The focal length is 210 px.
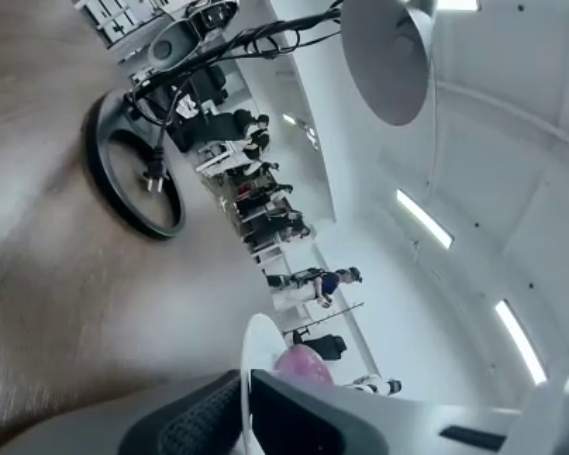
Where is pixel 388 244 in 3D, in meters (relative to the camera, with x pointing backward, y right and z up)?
(-4.345, 2.142, -0.297)

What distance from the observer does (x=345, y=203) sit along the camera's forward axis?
4890 millimetres

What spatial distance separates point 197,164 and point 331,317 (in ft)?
12.029

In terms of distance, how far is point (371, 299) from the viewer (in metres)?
3.721

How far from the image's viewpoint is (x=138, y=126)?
0.712 feet

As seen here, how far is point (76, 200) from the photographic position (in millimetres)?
108

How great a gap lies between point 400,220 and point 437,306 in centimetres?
178.8

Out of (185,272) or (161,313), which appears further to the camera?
(185,272)

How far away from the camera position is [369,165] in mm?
4420

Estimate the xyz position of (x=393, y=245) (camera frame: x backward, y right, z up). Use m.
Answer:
(-4.302, 2.249, -0.318)

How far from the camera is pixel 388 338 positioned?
322.5cm

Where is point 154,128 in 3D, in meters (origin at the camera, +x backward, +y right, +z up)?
(-0.258, -0.173, 0.146)

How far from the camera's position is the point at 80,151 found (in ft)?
0.420

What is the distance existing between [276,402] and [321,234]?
4.805 meters

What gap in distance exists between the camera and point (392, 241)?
171.85 inches

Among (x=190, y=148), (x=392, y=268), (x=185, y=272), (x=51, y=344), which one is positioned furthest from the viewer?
(x=392, y=268)

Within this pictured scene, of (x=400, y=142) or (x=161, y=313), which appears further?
(x=400, y=142)

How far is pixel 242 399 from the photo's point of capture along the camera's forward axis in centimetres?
8.1

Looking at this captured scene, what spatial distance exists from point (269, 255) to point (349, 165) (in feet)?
7.992

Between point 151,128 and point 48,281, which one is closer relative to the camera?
point 48,281

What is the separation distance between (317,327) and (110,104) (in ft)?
13.298

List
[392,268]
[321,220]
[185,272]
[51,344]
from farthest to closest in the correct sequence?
[321,220]
[392,268]
[185,272]
[51,344]

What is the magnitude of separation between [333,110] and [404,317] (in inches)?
147.30
